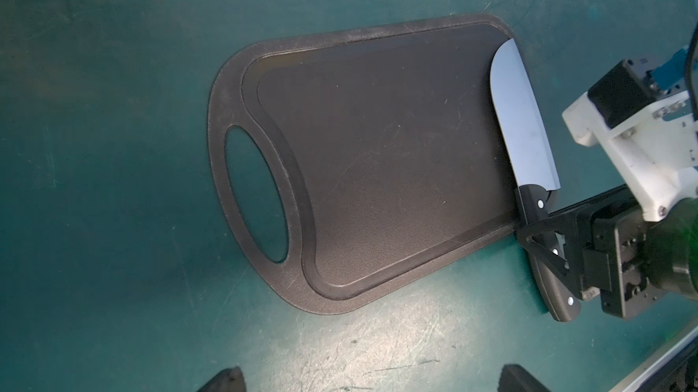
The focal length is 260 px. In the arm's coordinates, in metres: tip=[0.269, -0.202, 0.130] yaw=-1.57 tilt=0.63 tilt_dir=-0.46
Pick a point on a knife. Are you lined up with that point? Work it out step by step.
Knife: pixel (522, 123)
Spot straight below the gripper: (328, 296)
Gap right in the picture ≈ 0.187 m
Gap up in the picture ≈ 0.147 m
Picture right, in the arm's axes = (cos(yaw), sin(yaw)) = (cos(-1.57), sin(-1.57)) = (0.001, -1.000)
Picture up, in the arm's axes = (-sin(yaw), cos(yaw)) = (1.000, 0.001)
Move = gap right · picture right + gap up · picture up = 0.187 · (0.001, -1.000) + 0.147 · (1.000, 0.001) = (0.147, -0.187) m
Goal = tip + move = (0.269, -0.202) + (0.147, -0.187) = (0.416, -0.389) m
Length of the move = √(0.147² + (-0.187)²) = 0.238 m
Lined up (within 0.02 m)? 0.238 ≥ 0.02, so no
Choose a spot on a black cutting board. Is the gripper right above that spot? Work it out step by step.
Black cutting board: pixel (389, 160)
Spot straight below the gripper: (328, 296)
Gap right in the picture ≈ 0.049 m
Gap up in the picture ≈ 0.103 m
Picture right, in the arm's axes = (cos(yaw), sin(yaw)) = (cos(-1.57), sin(-1.57)) = (0.001, -1.000)
Picture up, in the arm's axes = (-sin(yaw), cos(yaw)) = (1.000, 0.001)
Move = gap right · picture right + gap up · picture up = 0.049 · (0.001, -1.000) + 0.103 · (1.000, 0.001) = (0.103, -0.049) m
Goal = tip + move = (0.269, -0.202) + (0.103, -0.049) = (0.372, -0.251) m
Length of the move = √(0.103² + (-0.049)²) = 0.114 m
Lined up (within 0.02 m)? 0.114 ≥ 0.02, so no
